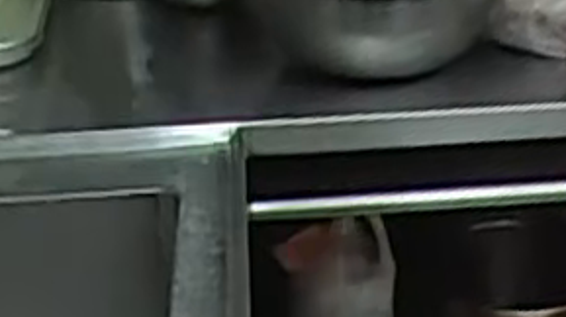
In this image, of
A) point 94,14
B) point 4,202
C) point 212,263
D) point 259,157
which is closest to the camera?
point 212,263

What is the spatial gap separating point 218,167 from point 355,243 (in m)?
0.411

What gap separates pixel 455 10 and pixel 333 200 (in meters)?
0.250

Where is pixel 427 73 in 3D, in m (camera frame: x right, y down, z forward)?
(0.163, -0.096, 1.384)

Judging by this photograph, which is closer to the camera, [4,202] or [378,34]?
[4,202]

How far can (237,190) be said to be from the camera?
126.5 cm

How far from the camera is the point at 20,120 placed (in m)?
1.311

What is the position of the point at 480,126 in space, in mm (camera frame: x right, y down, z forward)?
(213, -35, 1324)

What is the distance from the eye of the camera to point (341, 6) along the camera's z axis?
130.7 centimetres

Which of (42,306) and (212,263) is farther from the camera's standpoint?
(42,306)

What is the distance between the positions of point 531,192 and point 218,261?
45.8 cm

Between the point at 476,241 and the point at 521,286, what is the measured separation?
0.129 m

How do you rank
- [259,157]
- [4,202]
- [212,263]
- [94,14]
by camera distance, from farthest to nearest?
[94,14] → [259,157] → [4,202] → [212,263]

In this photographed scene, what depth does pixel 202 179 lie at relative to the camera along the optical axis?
48.57 inches

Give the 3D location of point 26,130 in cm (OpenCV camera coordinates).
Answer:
(-26.2, -2.9, 128.6)

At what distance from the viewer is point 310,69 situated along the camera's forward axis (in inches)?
55.17

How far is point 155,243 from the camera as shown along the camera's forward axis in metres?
1.248

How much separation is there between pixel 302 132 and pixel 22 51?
40.4cm

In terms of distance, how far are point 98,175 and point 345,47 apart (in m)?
0.319

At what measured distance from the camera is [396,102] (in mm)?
1313

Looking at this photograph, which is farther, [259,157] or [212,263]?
[259,157]

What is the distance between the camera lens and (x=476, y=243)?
5.621 feet

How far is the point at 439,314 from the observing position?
173.7cm
